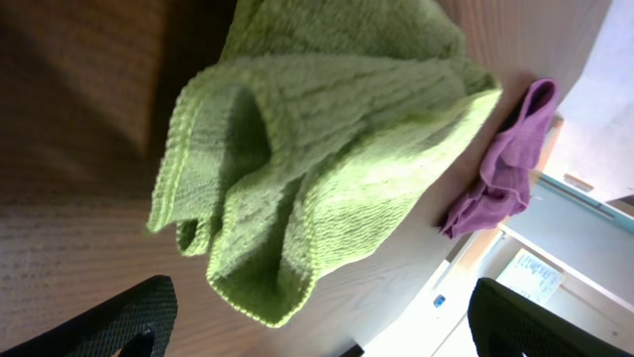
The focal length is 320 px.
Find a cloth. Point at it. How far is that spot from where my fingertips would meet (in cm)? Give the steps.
Where the fingertips would meet: at (316, 293), depth ≈ 9.5 cm
Cloth: at (496, 199), depth ≈ 52.8 cm
Forward = object depth - fingertip depth = 52.8 - 9.5 = 43.3 cm
Right of the fingertips ≈ 29.3 cm
Down from the fingertips ≈ 0.0 cm
Straight-line distance = √(forward² + right² + down²) = √(43.3² + 29.3² + 0.0²) = 52.3 cm
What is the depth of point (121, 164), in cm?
9.2
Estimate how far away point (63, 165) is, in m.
0.082
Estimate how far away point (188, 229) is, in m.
0.104
